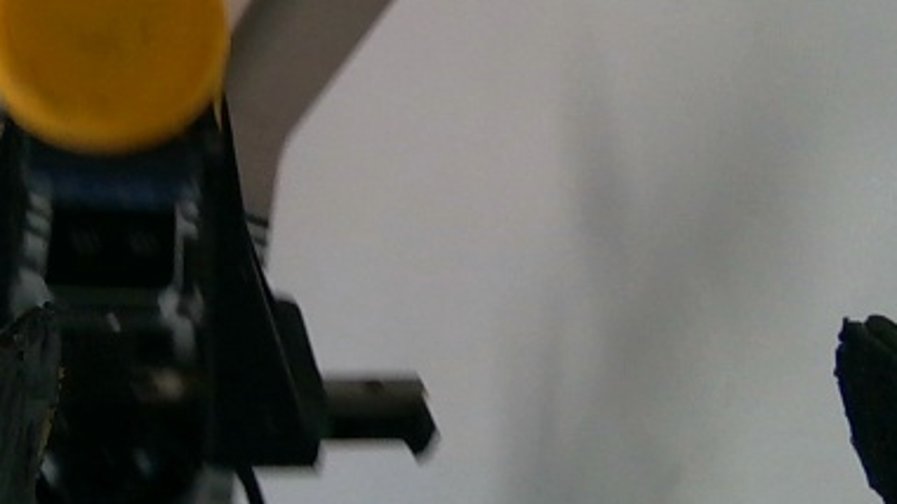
The yellow button located at [102, 20] lies roughly 6.6 centimetres from the fingertips.
